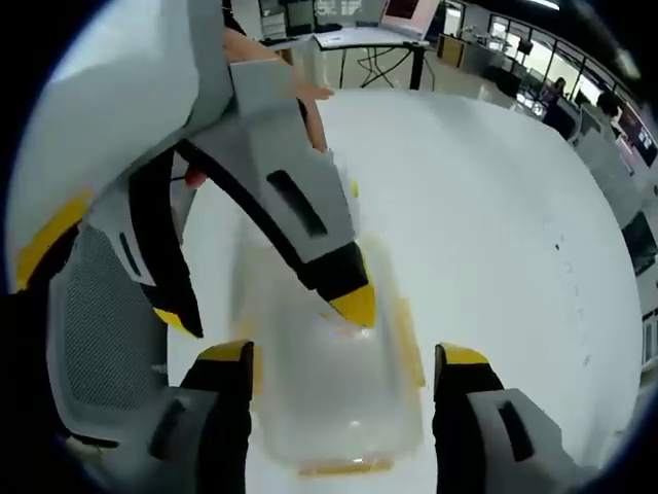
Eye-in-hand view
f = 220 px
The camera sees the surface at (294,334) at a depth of 20.1 centimeters.
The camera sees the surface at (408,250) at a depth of 23.6 centimeters.
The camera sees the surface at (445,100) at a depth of 43.2 centimeters.
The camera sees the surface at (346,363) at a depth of 18.6 centimeters.
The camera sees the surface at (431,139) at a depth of 33.4 centimeters.
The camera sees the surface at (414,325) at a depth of 19.8 centimeters.
